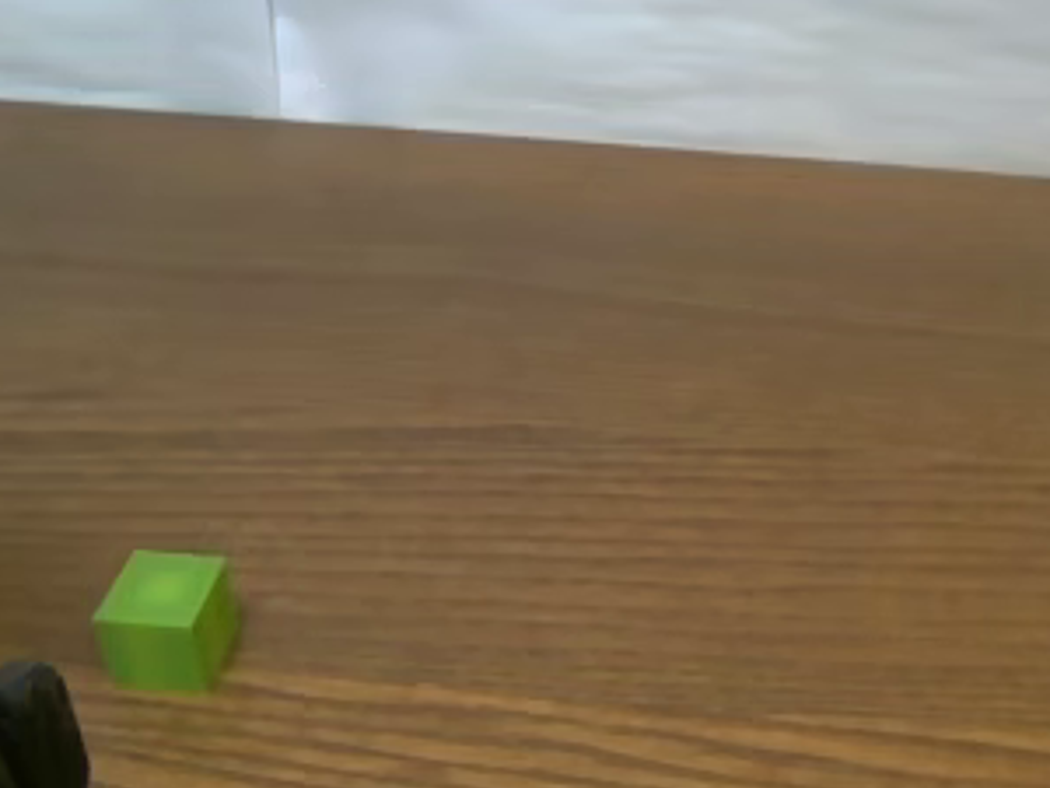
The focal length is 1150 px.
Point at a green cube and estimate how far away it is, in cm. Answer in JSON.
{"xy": [169, 607], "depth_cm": 30.5}
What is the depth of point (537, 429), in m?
0.416
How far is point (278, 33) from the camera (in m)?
0.614
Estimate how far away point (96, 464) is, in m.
0.389
